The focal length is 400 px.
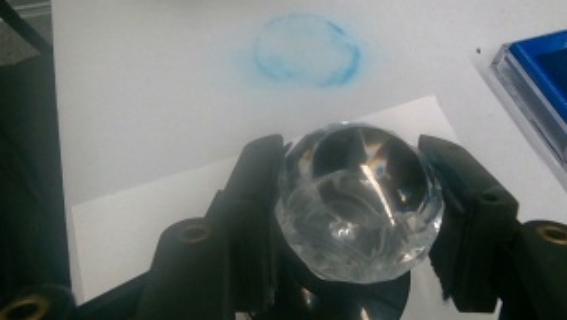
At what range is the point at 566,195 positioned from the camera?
0.490 ft

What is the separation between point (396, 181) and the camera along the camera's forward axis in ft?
0.267

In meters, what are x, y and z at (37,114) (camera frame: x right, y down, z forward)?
(-0.135, -0.025, 0.232)

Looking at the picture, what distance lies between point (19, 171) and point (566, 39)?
27.1 cm

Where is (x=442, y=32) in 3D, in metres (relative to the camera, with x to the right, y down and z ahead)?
(0.079, -0.063, 0.191)

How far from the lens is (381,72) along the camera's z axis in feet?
0.583

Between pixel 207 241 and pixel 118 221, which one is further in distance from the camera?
pixel 118 221

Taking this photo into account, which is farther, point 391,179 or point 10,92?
point 10,92

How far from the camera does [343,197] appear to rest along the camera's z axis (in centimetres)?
8.1

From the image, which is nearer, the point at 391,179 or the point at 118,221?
the point at 391,179

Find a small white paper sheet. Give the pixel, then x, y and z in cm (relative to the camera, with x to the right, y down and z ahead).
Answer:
(138, 205), at (-5.1, 1.6, 14.6)

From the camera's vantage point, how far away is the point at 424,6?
0.655ft

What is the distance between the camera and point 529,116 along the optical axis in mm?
165

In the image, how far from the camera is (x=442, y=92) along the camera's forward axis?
0.173m

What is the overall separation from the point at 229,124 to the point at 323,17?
0.075 m

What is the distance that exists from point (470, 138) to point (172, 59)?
5.23 inches

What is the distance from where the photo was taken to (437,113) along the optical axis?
16.7 centimetres
